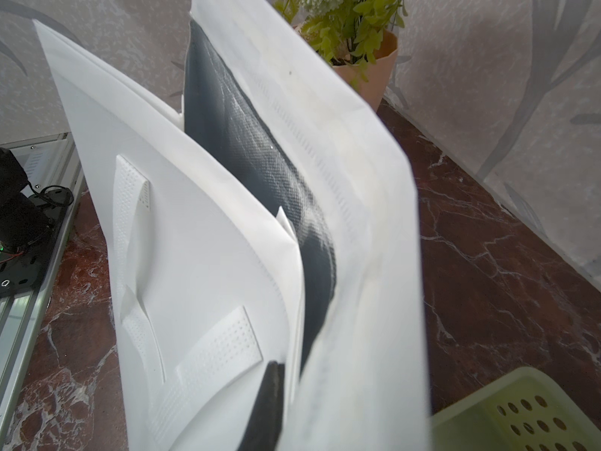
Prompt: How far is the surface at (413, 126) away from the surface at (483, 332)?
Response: approximately 432 mm

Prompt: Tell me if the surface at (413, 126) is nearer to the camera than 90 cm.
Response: yes

